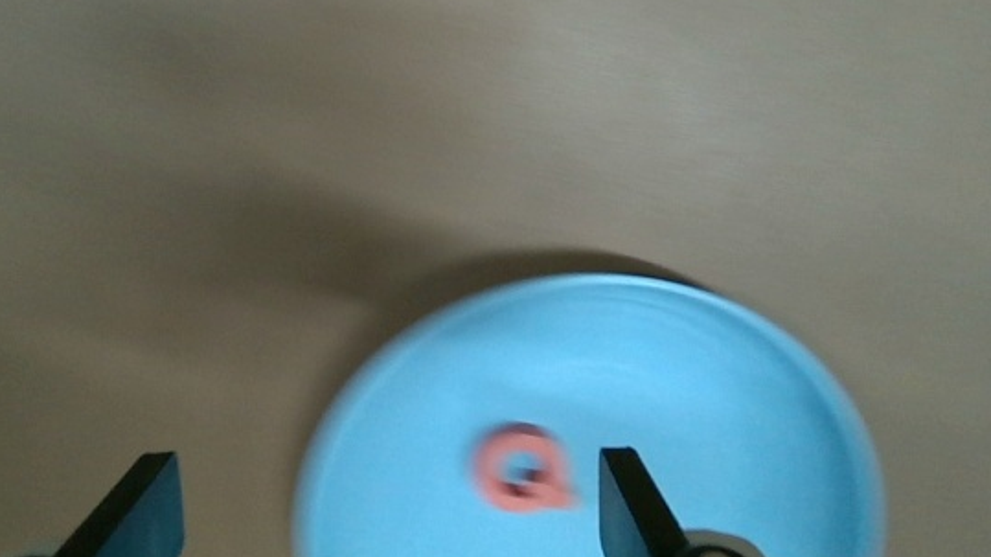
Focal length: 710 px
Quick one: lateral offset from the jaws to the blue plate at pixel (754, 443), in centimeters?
12.6 centimeters to the right
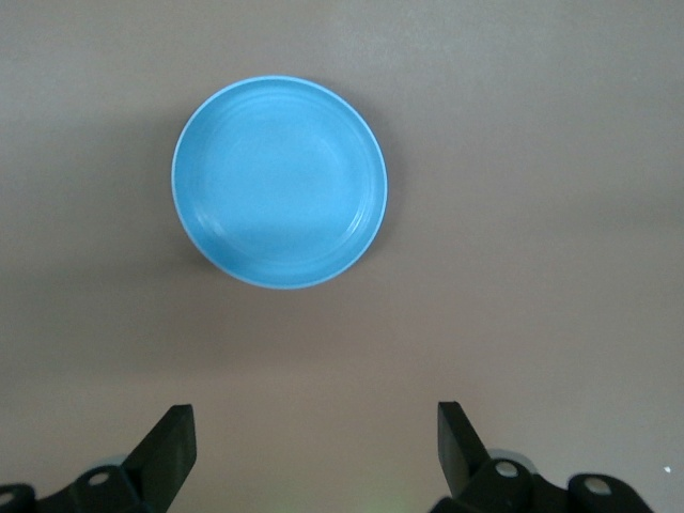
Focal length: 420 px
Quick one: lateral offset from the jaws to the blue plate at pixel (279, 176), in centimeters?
4.9 centimeters to the left
